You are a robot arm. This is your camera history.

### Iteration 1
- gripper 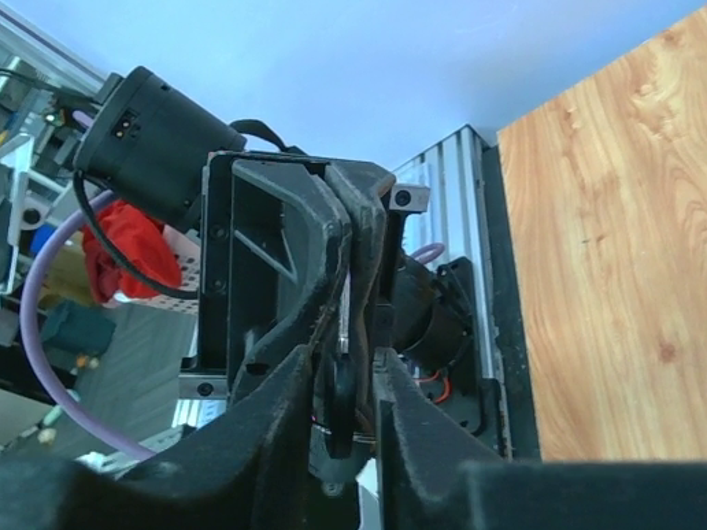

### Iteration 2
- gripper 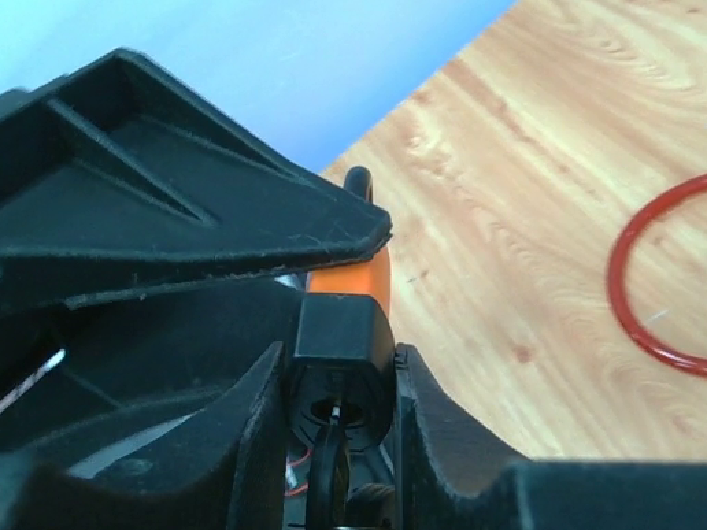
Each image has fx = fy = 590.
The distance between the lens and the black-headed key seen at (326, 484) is 118mm.
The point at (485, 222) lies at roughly 562mm from the camera.
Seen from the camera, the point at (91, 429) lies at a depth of 152mm.
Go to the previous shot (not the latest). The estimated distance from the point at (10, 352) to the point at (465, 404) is 4243mm.
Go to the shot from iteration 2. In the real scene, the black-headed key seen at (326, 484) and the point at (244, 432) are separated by 36mm, point to point.
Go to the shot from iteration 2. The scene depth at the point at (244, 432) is 89mm.
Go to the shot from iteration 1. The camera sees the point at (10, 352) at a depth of 3998mm.
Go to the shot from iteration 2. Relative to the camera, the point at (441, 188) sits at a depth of 609mm.
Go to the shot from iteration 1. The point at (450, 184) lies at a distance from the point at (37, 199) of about 561mm.
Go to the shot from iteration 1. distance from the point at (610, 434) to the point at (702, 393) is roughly 72mm
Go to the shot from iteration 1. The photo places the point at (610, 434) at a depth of 438mm.
